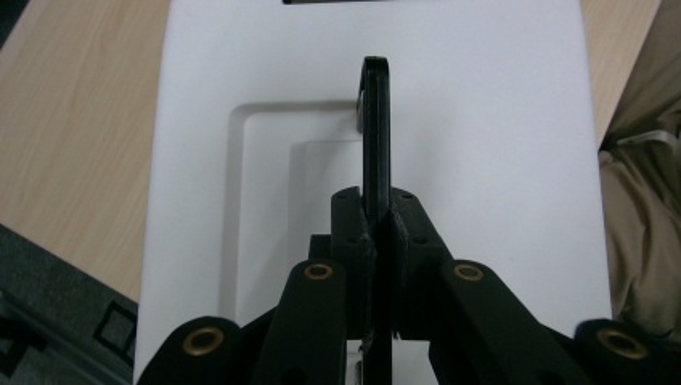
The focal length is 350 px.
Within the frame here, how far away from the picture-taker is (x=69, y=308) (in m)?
1.032

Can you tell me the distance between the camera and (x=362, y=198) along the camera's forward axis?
100 millimetres

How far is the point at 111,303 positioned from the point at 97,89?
2.936ft

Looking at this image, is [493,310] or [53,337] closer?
[493,310]

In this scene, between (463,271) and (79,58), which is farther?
(79,58)

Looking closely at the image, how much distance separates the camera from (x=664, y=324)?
1.202ft

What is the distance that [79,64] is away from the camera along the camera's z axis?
0.368m

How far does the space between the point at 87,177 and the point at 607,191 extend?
554mm

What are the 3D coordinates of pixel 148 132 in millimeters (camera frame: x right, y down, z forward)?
(-193, -61, 348)

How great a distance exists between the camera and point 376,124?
9.4 cm

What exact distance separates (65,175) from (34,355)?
104.2cm

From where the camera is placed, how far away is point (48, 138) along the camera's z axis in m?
0.361

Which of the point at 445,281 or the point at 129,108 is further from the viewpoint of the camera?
the point at 129,108

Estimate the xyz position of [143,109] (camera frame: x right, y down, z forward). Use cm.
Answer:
(-20.0, -8.4, 35.2)

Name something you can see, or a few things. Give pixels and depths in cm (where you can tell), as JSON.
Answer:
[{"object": "thin handle", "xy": [375, 121], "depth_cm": 9.4}, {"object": "white lid", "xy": [490, 127]}]

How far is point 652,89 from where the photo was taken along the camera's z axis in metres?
0.413

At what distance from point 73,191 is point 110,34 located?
171 millimetres

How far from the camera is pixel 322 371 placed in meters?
0.049
